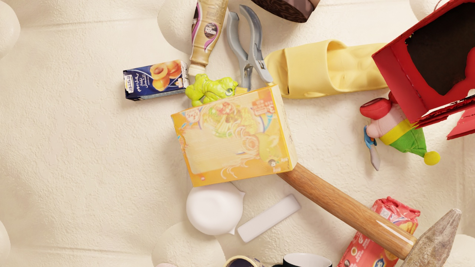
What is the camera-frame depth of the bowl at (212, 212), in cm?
65.7
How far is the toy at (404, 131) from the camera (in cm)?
58.2
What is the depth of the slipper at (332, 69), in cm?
61.4
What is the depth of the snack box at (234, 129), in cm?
62.0
